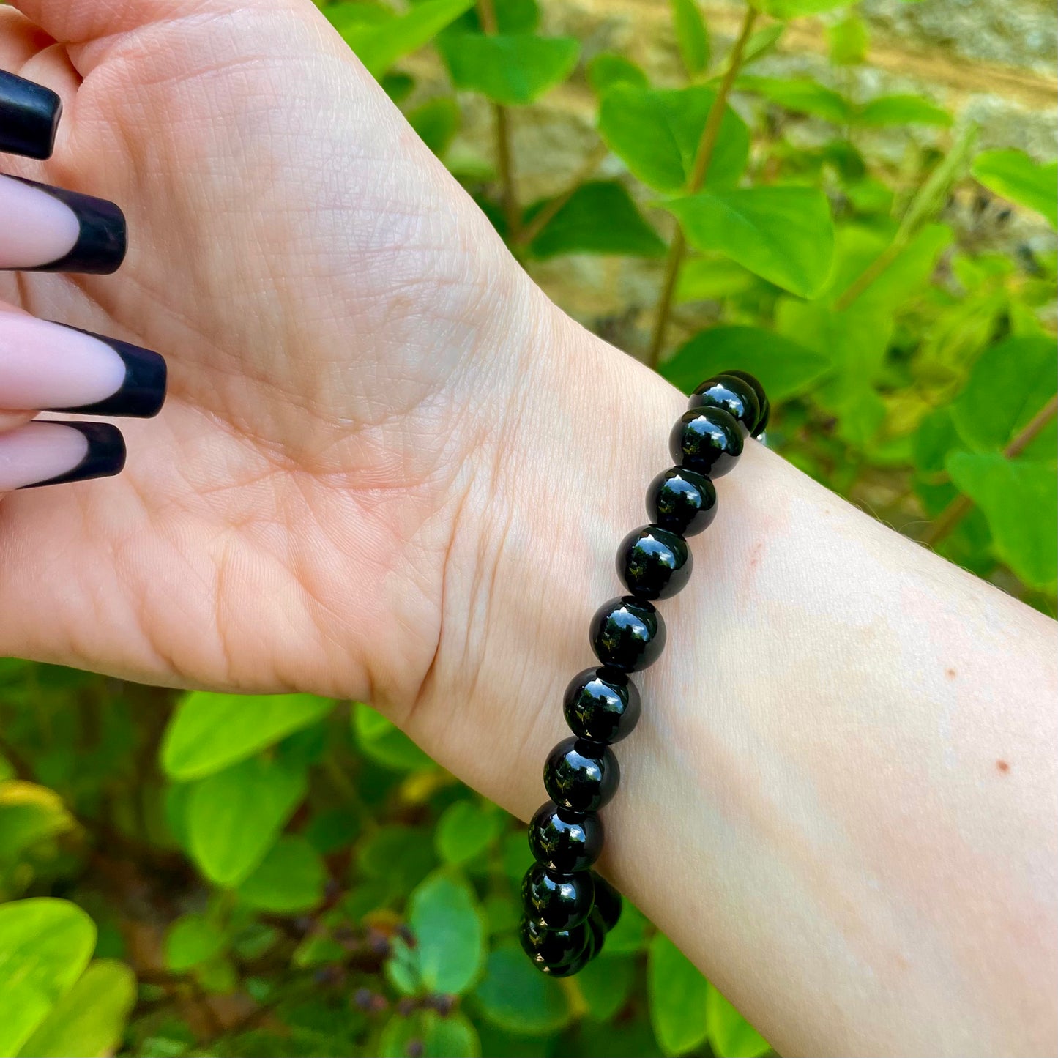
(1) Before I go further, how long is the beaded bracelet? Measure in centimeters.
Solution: 6.8 cm.
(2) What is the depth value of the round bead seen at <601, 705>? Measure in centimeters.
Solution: 12.7 cm.
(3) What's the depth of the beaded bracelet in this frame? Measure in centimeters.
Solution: 12.8 cm.
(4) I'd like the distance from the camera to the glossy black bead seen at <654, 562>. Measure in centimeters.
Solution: 12.8 cm.
